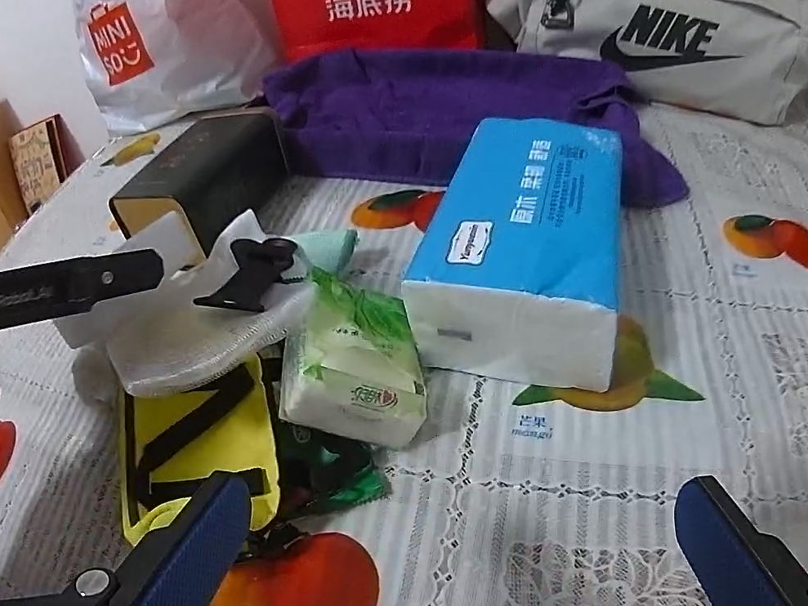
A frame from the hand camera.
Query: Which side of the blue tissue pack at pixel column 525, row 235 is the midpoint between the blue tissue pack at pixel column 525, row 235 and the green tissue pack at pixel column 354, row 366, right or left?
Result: Left
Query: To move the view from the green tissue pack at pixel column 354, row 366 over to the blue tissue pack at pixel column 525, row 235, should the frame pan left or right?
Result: Right
